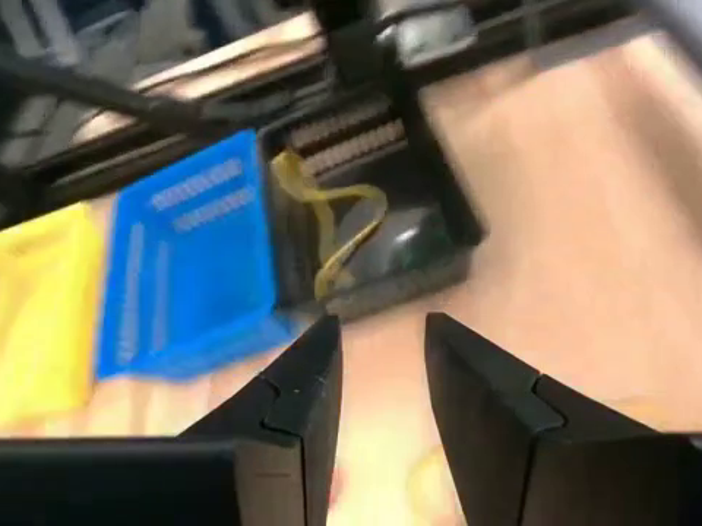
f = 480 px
Q: the spot at x=550, y=401 further than 10cm from cam
Yes or no?
A: no
Q: closer to camera: the spot at x=594, y=309 or the spot at x=536, y=181?
A: the spot at x=594, y=309
Q: Depth of the spot at x=223, y=297 from the viewer? Give it in cm.
A: 33.6cm
Q: Please estimate how far the spot at x=223, y=297 lies from the spot at x=196, y=127. Give it in cm.
A: 15.2cm
Q: Guess how far the spot at x=196, y=127 is from the lens. Give it in cm.
A: 39.2cm
Q: Along the viewing direction, how far away is the spot at x=443, y=149? Give it in cm.
A: 26.5cm
Q: For this image, determine the depth of the spot at x=233, y=412. Give it in cm.
A: 6.3cm
